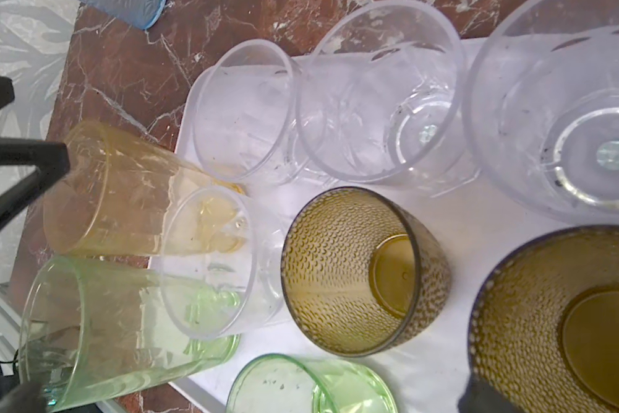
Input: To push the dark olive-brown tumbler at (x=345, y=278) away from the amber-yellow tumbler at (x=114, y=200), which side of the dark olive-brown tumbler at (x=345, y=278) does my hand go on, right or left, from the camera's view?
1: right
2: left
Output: 2
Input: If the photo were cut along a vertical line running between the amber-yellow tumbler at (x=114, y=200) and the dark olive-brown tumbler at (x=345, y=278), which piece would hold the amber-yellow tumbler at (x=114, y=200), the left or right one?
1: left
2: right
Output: 1
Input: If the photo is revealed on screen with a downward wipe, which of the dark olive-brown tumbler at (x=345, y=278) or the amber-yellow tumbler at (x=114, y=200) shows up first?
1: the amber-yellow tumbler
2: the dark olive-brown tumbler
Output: 1
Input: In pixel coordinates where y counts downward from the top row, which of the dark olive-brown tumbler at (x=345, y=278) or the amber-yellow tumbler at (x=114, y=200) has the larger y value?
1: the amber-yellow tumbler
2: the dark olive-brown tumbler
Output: 2
